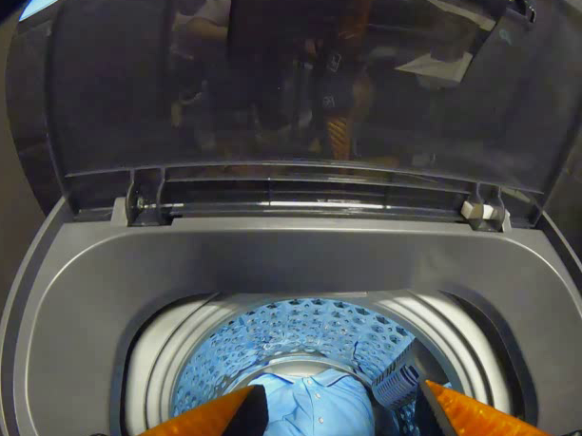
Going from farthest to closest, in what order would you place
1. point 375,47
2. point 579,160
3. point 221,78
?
point 579,160
point 221,78
point 375,47

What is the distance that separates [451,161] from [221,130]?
0.161 metres

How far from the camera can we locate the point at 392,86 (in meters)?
0.172

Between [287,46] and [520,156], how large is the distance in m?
0.187

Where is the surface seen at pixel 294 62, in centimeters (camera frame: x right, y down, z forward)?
(-0.3, -10.7, 16.4)

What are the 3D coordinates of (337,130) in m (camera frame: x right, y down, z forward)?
(0.028, -0.066, 0.195)

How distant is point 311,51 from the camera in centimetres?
16.1

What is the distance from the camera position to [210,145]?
207 millimetres

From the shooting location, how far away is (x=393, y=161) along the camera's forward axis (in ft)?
0.673

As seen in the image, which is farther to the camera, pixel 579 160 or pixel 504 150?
pixel 579 160

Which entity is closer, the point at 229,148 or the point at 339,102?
the point at 339,102

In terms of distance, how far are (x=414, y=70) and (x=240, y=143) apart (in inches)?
4.88

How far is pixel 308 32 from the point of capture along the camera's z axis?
151 mm

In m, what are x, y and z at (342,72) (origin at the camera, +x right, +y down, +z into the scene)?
(0.026, -0.101, 0.167)

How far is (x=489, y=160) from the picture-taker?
194 mm

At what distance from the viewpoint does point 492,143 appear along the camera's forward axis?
0.186 metres

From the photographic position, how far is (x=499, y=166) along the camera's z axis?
0.640 ft

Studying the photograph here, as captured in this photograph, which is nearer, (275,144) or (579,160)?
(275,144)

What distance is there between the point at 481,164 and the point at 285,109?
14.6cm

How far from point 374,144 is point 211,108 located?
4.36 inches

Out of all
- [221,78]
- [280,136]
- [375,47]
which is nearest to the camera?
[375,47]

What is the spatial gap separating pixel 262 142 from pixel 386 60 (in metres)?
0.100

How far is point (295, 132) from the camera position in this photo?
0.198 metres
